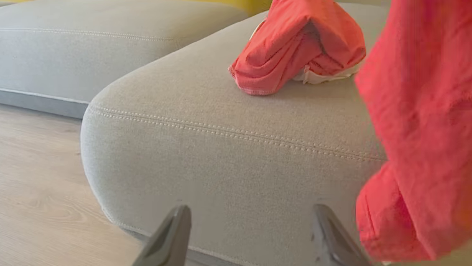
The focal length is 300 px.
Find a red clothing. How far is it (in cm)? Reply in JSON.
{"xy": [310, 34], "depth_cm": 37.1}
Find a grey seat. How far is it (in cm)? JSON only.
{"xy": [249, 157], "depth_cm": 38.9}
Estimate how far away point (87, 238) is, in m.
0.695
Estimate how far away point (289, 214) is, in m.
0.401
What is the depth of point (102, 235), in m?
0.701
